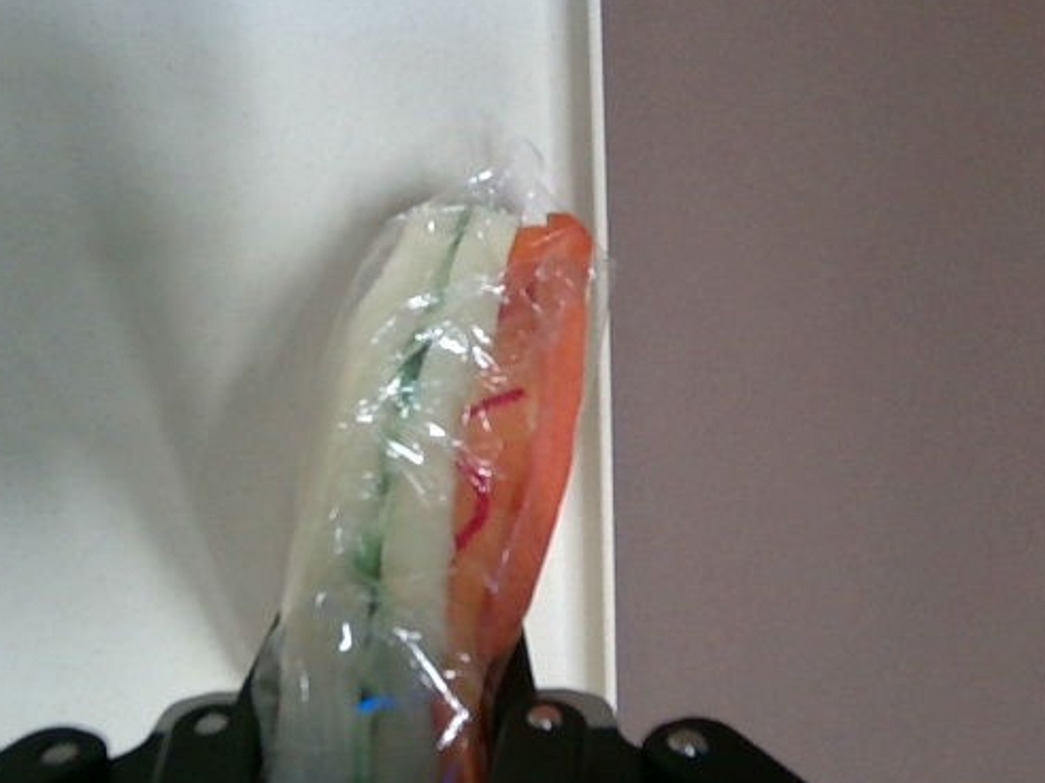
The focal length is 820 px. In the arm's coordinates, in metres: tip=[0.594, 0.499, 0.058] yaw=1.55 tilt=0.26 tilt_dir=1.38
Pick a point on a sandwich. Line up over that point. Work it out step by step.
Sandwich: at (437, 490)
Where the gripper would land: (404, 646)
Gap right in the image: about 0.002 m
Gap up in the image: about 0.037 m
Image right, in the arm's axes = (cos(yaw), sin(yaw)) = (cos(1.55), sin(1.55)) = (0.021, 1.000)
Image up, in the arm's axes = (-sin(yaw), cos(yaw)) = (-1.000, 0.021)
Move = gap right * image right + gap up * image up = 0.002 * (0.021, 1.000) + 0.037 * (-1.000, 0.021) = (-0.037, 0.003) m
New position = tip + move = (0.594, 0.499) + (-0.037, 0.003) = (0.557, 0.502) m
Distance to move = sqrt((-0.037)^2 + 0.003^2) = 0.037 m
Already lined up (within 0.02 m)? 0.037 >= 0.02, so no
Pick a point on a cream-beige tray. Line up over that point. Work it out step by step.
Cream-beige tray: at (88, 279)
Where the gripper would land: (404, 646)
Gap right in the image: about -0.060 m
Gap up in the image: about 0.068 m
Image right, in the arm's axes = (cos(yaw), sin(yaw)) = (cos(1.55), sin(1.55)) = (0.021, 1.000)
Image up, in the arm's axes = (-sin(yaw), cos(yaw)) = (-1.000, 0.021)
Move = gap right * image right + gap up * image up = -0.060 * (0.021, 1.000) + 0.068 * (-1.000, 0.021) = (-0.069, -0.059) m
New position = tip + move = (0.594, 0.499) + (-0.069, -0.059) = (0.525, 0.440) m
Distance to move = sqrt((-0.069)^2 + (-0.059)^2) = 0.091 m
Already lined up (within 0.02 m)? 0.091 >= 0.02, so no
